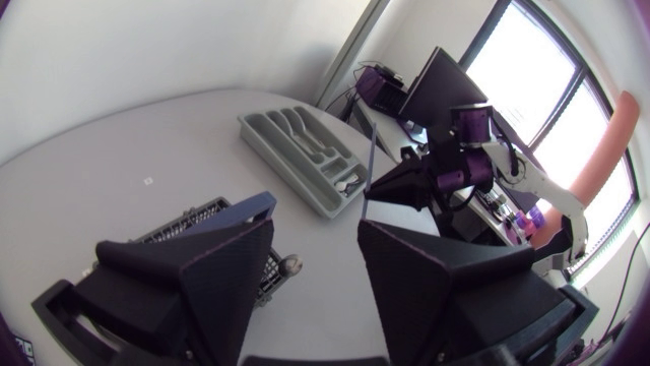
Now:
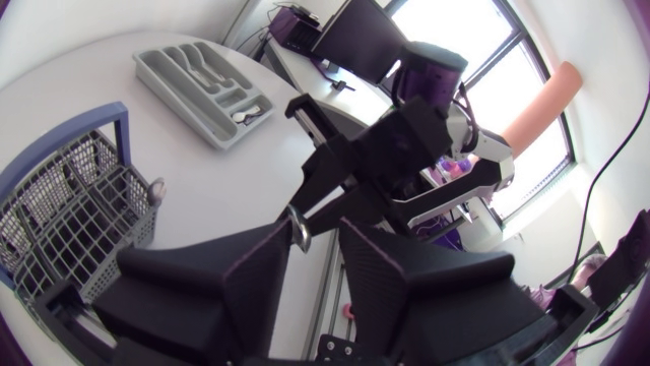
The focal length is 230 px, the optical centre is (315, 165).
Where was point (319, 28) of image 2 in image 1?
[404, 90]
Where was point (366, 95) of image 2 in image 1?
hidden
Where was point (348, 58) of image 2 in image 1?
[432, 119]
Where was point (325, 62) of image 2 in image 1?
[410, 123]
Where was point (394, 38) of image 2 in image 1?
[471, 95]
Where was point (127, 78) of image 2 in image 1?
[230, 137]
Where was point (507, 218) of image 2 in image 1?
[575, 272]
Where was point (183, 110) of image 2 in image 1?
[293, 179]
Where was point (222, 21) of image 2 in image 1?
[314, 82]
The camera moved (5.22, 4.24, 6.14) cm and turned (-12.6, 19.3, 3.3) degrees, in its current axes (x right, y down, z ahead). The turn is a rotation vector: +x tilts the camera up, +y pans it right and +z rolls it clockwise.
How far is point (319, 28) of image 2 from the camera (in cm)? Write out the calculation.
In image 1: (404, 90)
Lens distortion: too large to triangulate
Estimated depth ~ 123.9 cm
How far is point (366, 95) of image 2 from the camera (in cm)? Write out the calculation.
In image 1: hidden, so can't triangulate
Estimated depth ~ 167.9 cm
